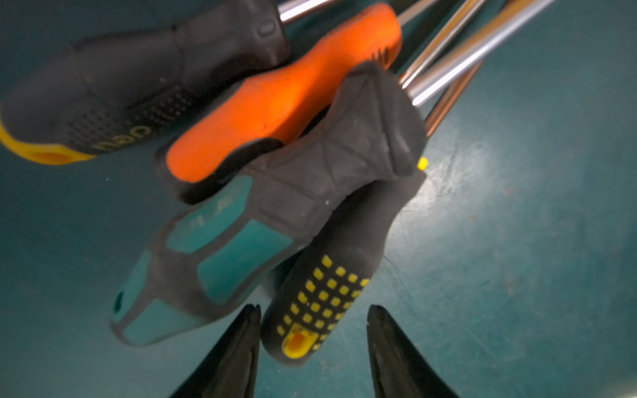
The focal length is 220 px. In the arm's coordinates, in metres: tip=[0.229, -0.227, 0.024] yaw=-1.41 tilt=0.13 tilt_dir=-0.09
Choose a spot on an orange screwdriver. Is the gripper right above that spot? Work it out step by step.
Orange screwdriver: at (266, 113)
Spot straight below the gripper: (315, 290)
Error right in the image ≈ -0.014 m
Error up in the image ≈ 0.078 m
Image right, in the arm's axes = (cos(yaw), sin(yaw)) = (cos(-1.41), sin(-1.41)) = (0.160, -0.987)
Image up, in the arm's axes = (-sin(yaw), cos(yaw)) = (0.987, 0.160)
Move = error right × image right + error up × image up = -0.014 × (0.160, -0.987) + 0.078 × (0.987, 0.160) = (0.075, 0.026) m
Target = tip + move = (0.229, -0.227) + (0.075, 0.026) = (0.304, -0.201) m
Length of the move = √(0.075² + 0.026²) = 0.079 m
Lined up (within 0.02 m)? 0.079 ≥ 0.02, so no
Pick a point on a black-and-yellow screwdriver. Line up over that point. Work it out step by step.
Black-and-yellow screwdriver: at (113, 92)
Spot straight below the gripper: (315, 290)
Error right in the image ≈ -0.054 m
Error up in the image ≈ 0.084 m
Image right, in the arm's axes = (cos(yaw), sin(yaw)) = (cos(-1.41), sin(-1.41)) = (0.160, -0.987)
Image up, in the arm's axes = (-sin(yaw), cos(yaw)) = (0.987, 0.160)
Move = error right × image right + error up × image up = -0.054 × (0.160, -0.987) + 0.084 × (0.987, 0.160) = (0.074, 0.067) m
Target = tip + move = (0.229, -0.227) + (0.074, 0.067) = (0.303, -0.160) m
Length of the move = √(0.074² + 0.067²) = 0.100 m
Lined up already (within 0.02 m)? 0.100 ≥ 0.02, so no
